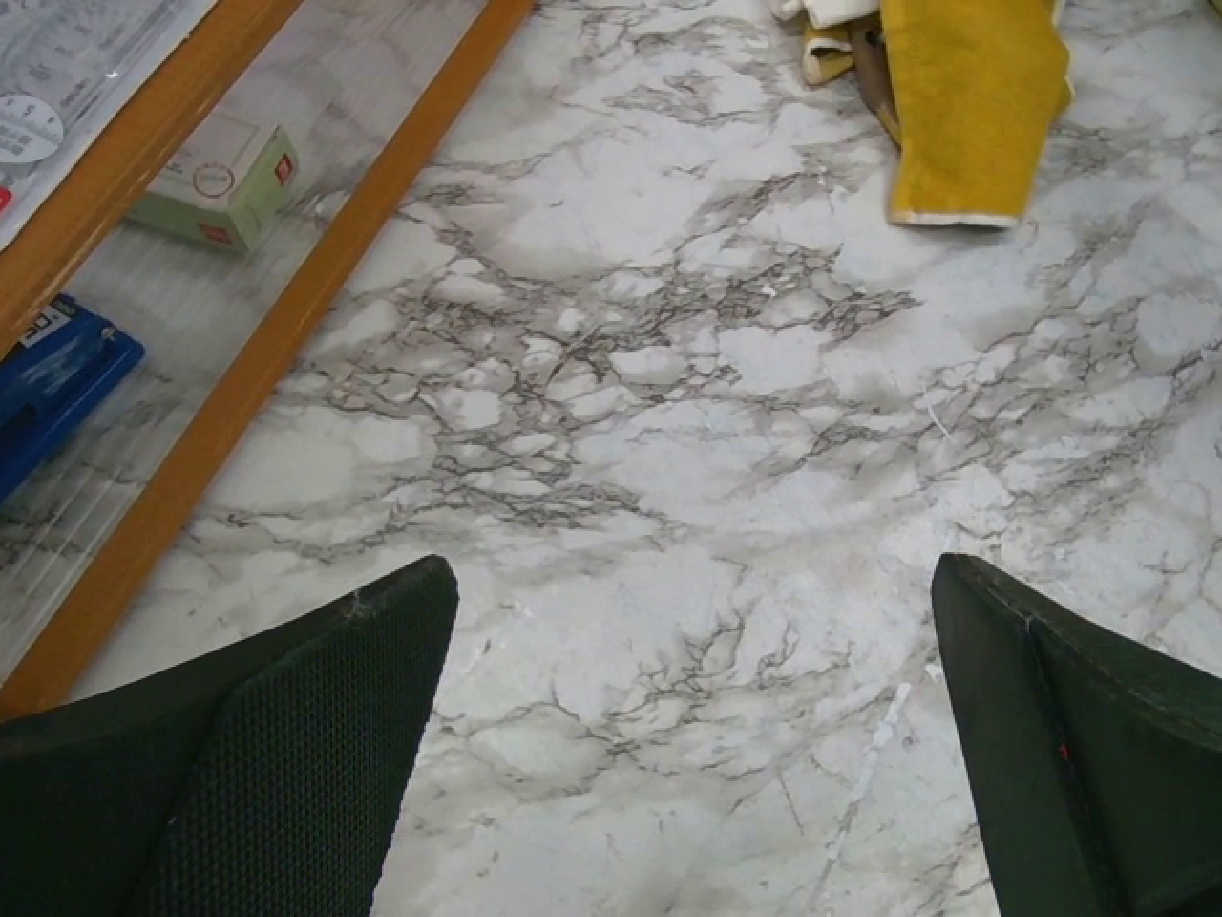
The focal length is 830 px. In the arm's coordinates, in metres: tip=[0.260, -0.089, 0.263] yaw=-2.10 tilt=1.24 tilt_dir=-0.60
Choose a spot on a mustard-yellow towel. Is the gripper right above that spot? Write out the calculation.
Mustard-yellow towel: pixel (963, 96)
Going straight down, the gripper lands at: (607, 697)
Gap right in the picture ≈ 0.186 m
Gap up in the picture ≈ 0.337 m
Picture right, in the arm's axes = (cos(yaw), sin(yaw)) = (cos(-2.10), sin(-2.10)) = (-0.505, -0.863)
Picture up, in the arm's axes = (-sin(yaw), cos(yaw)) = (0.863, -0.505)
Move = gap right × picture right + gap up × picture up = 0.186 × (-0.505, -0.863) + 0.337 × (0.863, -0.505) = (0.197, -0.331) m
New position = tip + move = (0.260, -0.089) + (0.197, -0.331) = (0.457, -0.420) m
Length of the move = √(0.197² + (-0.331)²) = 0.385 m
Lined up (within 0.02 m)? 0.385 ≥ 0.02, so no
